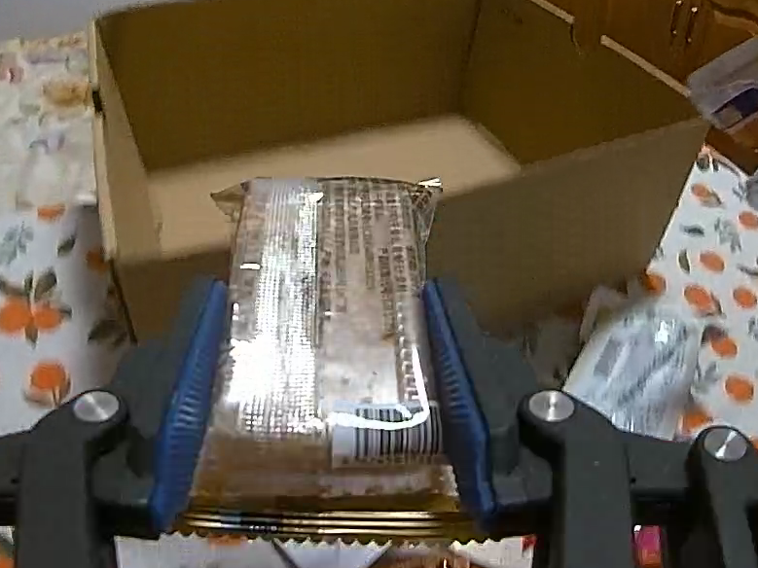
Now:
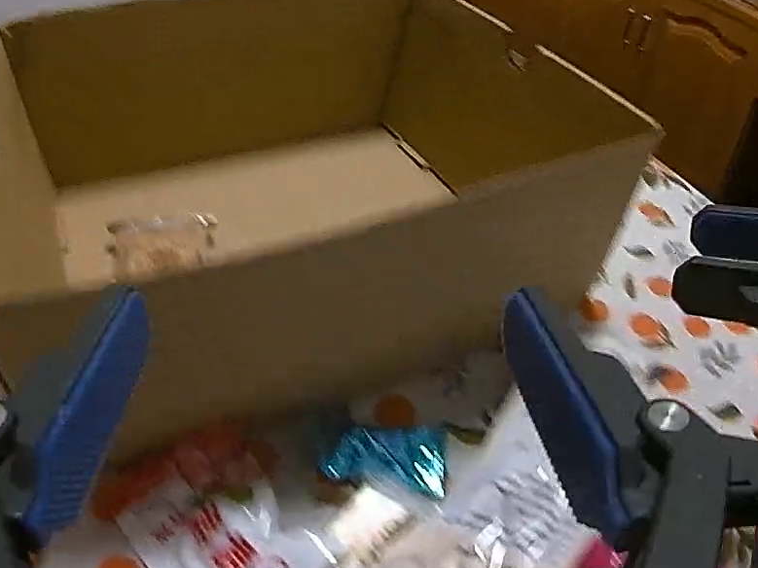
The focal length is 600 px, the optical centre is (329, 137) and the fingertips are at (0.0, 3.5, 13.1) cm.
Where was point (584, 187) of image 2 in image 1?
[645, 165]
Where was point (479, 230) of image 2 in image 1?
[548, 204]
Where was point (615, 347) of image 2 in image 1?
[672, 314]
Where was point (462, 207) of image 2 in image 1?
[533, 183]
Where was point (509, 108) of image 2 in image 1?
[575, 94]
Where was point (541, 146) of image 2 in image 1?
[605, 128]
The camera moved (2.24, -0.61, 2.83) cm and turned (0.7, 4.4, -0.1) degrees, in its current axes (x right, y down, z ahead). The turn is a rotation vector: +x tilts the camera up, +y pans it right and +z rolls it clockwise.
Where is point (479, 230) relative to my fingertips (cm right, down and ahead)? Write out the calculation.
Match in image 1: (548, 204)
Lens distortion: too large to triangulate
Depth by eye ≈ 22.7 cm
Right of the camera = (x − centre x) × depth ÷ focal length = (479 − 329) × 22.7 ÷ 600 = 5.7 cm
Down from the camera = (y − centre y) × depth ÷ focal length = (230 − 137) × 22.7 ÷ 600 = 3.5 cm
From the fingertips = (right, down, depth) − fingertips = (5.7, 3.5, 22.7) − (0.0, 3.5, 13.1) = (5.7, 0.0, 9.6) cm
Between the fingers? no
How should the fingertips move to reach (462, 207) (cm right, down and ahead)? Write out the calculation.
Match in image 1: (533, 183)
Lens distortion: too large to triangulate
Depth by eye ≈ 21.3 cm
Right of the camera = (x − centre x) × depth ÷ focal length = (462 − 329) × 21.3 ÷ 600 = 4.7 cm
Down from the camera = (y − centre y) × depth ÷ focal length = (207 − 137) × 21.3 ÷ 600 = 2.5 cm
From the fingertips = (right, down, depth) − fingertips = (4.7, 2.5, 21.3) − (0.0, 3.5, 13.1) = (4.7, -1.0, 8.2) cm
Between the fingers? no
